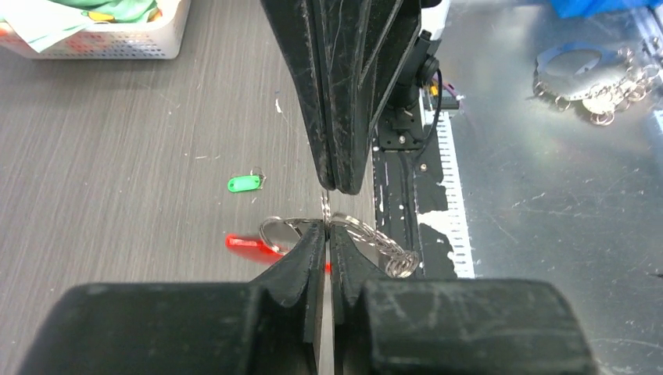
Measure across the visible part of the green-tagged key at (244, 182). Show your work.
Real span ≈ 5.1 cm
Opposite edges: (227, 185), (261, 181)
Span in the image = √((261 - 227)² + (185 - 181)²) = 34 px
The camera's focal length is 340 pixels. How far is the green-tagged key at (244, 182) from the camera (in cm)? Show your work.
Distance from the camera = focal length · real span / span in the image = 340 · 5.1 / 34 = 51.0 cm
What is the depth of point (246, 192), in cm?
50.0
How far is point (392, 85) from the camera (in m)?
0.135
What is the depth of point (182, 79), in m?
0.584
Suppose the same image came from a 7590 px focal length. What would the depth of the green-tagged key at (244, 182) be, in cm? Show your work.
Distance from the camera = focal length · real span / span in the image = 7590 · 5.1 / 34 = 1138.5 cm
